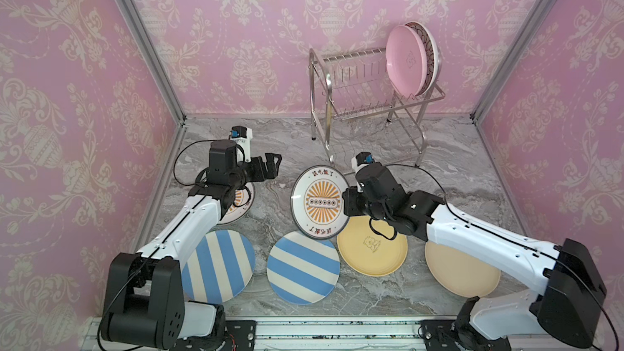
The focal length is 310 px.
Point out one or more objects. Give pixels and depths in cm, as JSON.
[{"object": "pink plate with bear", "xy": [401, 53], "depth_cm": 88.9}, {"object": "white floral plate, orange rim", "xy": [432, 49], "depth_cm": 76.7}]
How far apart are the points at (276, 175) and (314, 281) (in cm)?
30.8
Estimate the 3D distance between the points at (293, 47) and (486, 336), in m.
0.922
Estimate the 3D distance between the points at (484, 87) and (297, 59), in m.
0.710
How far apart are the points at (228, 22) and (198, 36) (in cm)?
12.0
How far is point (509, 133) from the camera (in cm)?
108.4
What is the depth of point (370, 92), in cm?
117.7
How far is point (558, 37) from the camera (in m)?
0.873
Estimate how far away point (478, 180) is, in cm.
104.9
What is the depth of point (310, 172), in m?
0.877
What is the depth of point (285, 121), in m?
1.224
